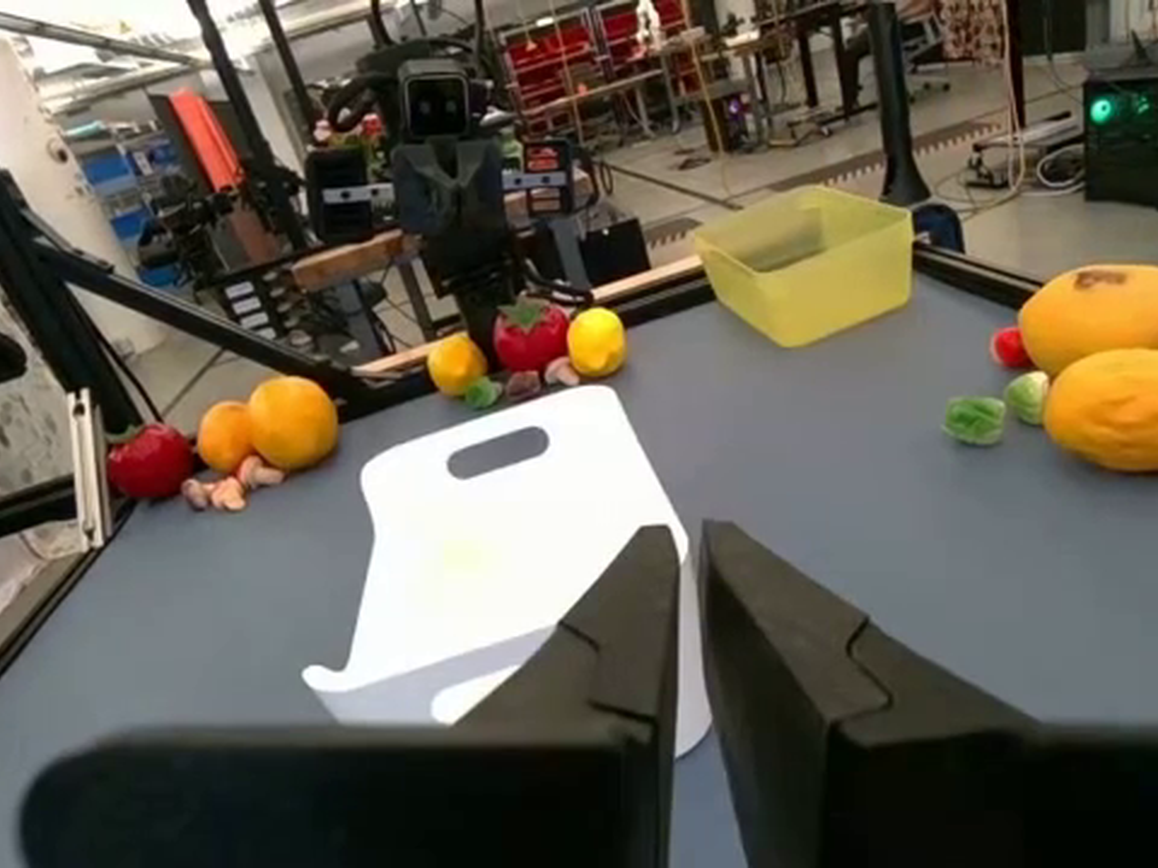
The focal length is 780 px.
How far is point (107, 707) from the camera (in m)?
0.400
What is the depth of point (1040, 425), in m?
0.391
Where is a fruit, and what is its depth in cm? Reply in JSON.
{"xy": [1154, 411], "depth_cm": 32.7}
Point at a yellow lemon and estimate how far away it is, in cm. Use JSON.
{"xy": [594, 336], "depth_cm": 61.0}
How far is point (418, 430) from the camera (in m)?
0.637
